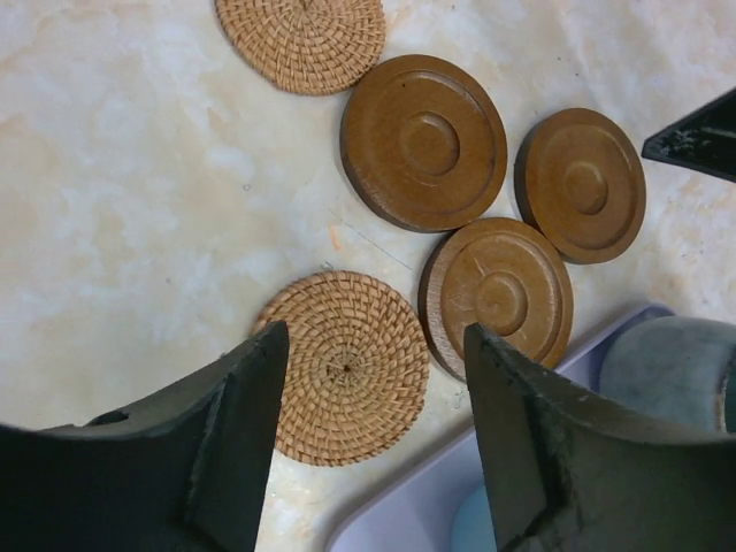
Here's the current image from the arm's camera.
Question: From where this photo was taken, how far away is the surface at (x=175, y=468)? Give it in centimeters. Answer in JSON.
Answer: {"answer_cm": 6.9}

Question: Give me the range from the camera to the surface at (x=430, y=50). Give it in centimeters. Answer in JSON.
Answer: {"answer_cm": 29.0}

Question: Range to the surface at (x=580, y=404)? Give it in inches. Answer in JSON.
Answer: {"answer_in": 3.2}

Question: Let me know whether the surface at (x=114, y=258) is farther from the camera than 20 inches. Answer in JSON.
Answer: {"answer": false}

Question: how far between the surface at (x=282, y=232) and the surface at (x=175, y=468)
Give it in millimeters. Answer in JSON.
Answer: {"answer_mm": 188}

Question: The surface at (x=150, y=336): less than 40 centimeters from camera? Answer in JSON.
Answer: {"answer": true}

